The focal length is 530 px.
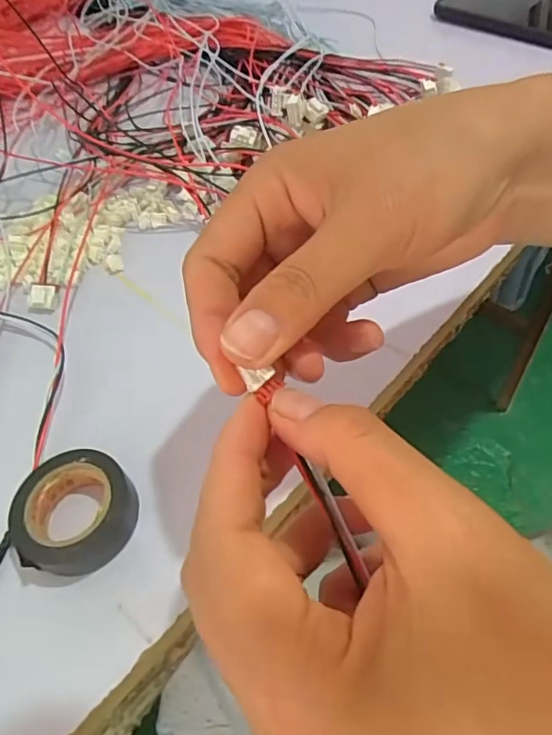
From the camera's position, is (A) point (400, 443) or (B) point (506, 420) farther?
(B) point (506, 420)

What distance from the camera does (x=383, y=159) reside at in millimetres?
162

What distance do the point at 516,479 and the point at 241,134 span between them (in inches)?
36.60

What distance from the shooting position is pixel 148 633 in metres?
0.209

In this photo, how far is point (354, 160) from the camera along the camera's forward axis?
0.545ft

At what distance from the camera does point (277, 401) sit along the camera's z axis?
0.158 meters

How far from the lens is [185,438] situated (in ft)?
0.805

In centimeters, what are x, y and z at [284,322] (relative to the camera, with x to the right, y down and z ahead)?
(0.3, -1.4, 15.7)

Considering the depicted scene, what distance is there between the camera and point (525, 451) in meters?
1.059

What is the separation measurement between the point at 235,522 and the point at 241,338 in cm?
5.2

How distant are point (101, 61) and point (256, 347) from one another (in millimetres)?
486

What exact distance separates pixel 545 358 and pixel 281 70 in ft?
2.941

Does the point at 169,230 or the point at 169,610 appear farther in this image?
the point at 169,230

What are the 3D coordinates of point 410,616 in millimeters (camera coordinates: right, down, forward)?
(30, 56, 119)

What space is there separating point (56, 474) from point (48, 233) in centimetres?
19.1

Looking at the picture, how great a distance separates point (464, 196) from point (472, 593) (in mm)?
113

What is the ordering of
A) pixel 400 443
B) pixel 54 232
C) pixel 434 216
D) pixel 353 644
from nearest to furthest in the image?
pixel 353 644
pixel 400 443
pixel 434 216
pixel 54 232

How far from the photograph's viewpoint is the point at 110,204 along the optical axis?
0.375m

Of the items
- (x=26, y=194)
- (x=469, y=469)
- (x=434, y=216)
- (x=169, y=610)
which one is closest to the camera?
(x=434, y=216)

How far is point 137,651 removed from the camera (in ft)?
0.672

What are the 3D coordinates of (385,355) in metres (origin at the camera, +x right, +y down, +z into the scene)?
(0.058, -0.006, 0.279)

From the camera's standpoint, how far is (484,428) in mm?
1097
